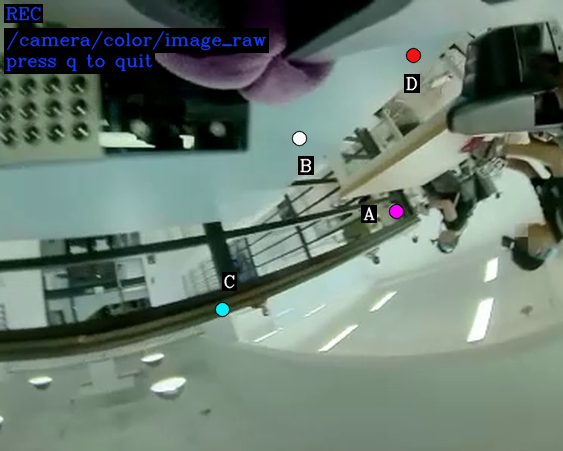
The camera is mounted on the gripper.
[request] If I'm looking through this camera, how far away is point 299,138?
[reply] 15.3 inches
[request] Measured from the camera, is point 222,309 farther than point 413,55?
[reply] yes
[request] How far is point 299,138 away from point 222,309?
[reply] 21.0 inches
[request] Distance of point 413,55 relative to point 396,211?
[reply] 61.7 inches
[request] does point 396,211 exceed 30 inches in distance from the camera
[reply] yes
